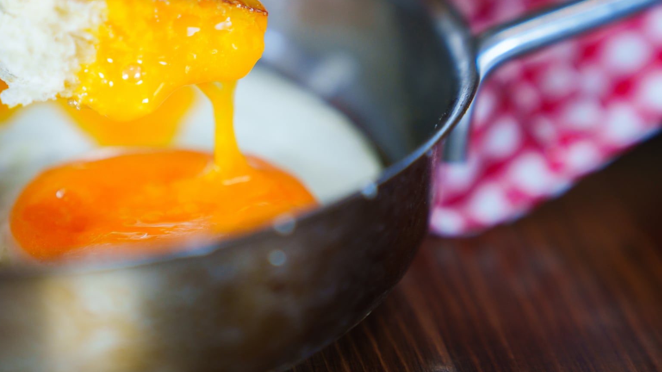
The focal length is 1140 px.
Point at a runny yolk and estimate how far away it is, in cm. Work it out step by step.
Position in the image: (155, 196)
Opposite edges: (10, 224), (297, 180)
Size in the image = √((297 − 10)² + (224 − 180)²) = 290 px
Physical size ≈ 4.2 cm
Distance from the camera = focal length × physical size / size in the image = 1140 × 4.2 / 290 = 16.5 cm
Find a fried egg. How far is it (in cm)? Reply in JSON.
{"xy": [61, 140], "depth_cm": 19.0}
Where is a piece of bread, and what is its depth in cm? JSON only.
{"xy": [69, 23], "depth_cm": 14.7}
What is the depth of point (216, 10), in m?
0.151
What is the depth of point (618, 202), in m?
0.193
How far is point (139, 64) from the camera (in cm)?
14.9
